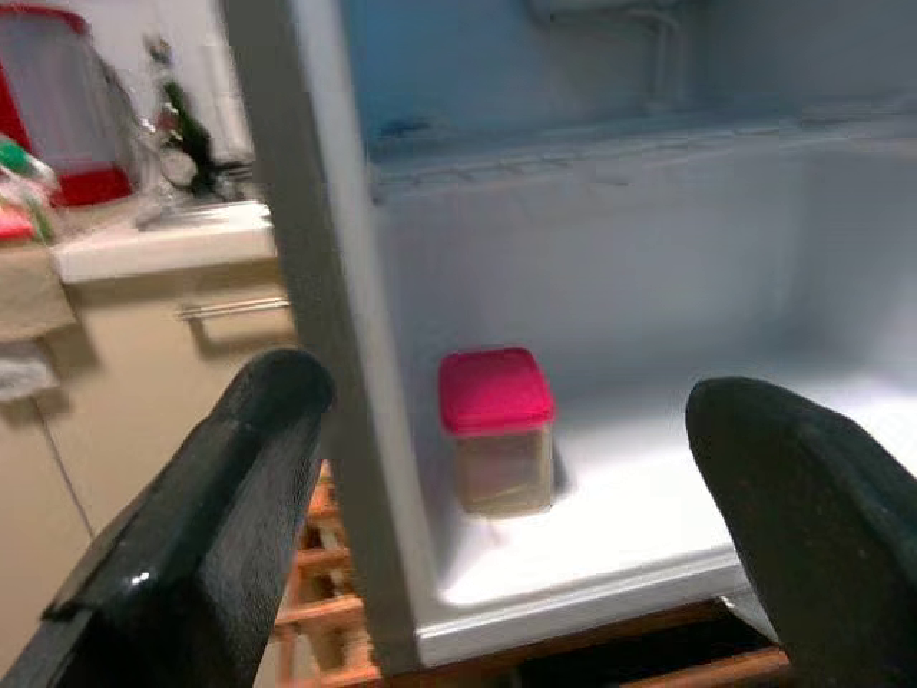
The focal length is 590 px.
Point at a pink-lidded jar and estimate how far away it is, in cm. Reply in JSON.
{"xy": [497, 412], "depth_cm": 31.6}
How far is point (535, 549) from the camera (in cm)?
31.4
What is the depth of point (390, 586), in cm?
26.8
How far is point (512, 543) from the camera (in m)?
0.319
